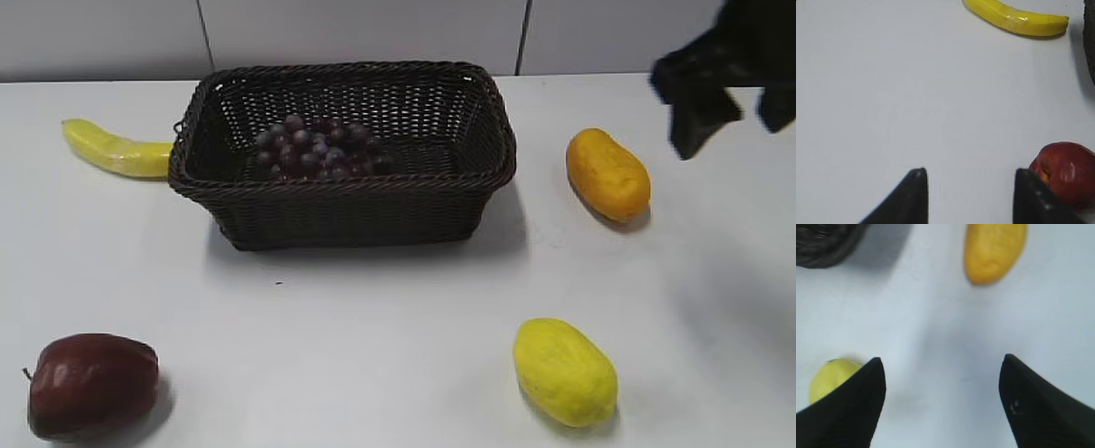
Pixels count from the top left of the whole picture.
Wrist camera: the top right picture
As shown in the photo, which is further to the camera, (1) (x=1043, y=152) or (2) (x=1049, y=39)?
(2) (x=1049, y=39)

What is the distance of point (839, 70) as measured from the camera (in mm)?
453

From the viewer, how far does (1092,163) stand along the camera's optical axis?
30.2 cm

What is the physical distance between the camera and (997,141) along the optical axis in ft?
1.28

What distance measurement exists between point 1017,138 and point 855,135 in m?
0.18

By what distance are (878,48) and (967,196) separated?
0.25 meters

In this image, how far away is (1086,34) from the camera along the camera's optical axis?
0.46 m

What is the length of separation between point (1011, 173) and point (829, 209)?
0.18 metres

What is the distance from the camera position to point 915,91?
1.422ft

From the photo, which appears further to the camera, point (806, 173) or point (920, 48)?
point (920, 48)

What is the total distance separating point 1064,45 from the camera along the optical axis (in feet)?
1.65

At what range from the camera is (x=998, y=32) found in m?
0.51

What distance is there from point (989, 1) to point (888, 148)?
279mm

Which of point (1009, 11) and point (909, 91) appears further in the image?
point (1009, 11)

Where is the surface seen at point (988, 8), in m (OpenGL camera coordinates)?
(0.065, 0.156, -0.511)

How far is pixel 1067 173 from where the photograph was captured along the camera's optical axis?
0.978ft

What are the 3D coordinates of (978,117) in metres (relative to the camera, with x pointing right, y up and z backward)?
(0.040, -0.006, -0.410)
